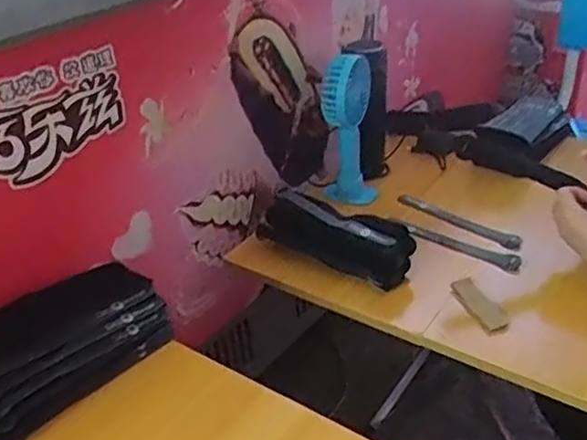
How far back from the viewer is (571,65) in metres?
1.203

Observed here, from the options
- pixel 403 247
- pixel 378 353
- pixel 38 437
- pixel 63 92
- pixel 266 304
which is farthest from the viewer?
pixel 378 353

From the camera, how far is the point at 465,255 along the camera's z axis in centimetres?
83.3

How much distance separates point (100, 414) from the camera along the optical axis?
1.940 ft

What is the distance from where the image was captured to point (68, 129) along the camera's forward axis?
65.4 centimetres

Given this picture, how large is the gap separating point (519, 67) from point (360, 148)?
724mm

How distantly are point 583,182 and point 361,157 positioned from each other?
305 millimetres

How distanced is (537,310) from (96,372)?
0.566 meters

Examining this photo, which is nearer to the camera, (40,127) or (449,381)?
(40,127)

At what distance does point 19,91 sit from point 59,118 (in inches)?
2.06

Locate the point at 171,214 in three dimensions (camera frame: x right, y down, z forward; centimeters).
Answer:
(-16.0, -0.7, 81.8)

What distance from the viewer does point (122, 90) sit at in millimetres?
695

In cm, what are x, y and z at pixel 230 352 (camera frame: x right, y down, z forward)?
(-12.0, 25.4, 119.0)

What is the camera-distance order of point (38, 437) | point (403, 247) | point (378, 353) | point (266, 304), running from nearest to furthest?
point (38, 437) → point (403, 247) → point (266, 304) → point (378, 353)

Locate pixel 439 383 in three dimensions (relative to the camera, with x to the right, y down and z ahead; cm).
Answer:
(28.4, 31.9, 121.2)

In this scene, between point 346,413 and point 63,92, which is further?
point 346,413

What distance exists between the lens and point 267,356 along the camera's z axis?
119.0 centimetres

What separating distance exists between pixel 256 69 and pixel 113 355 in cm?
42.1

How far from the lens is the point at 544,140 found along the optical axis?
2.858ft

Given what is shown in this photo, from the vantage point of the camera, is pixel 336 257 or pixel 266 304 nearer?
pixel 336 257

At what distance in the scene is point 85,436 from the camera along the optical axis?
22.44 inches

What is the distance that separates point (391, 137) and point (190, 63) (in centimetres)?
39.8

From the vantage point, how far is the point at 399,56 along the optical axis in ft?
3.748
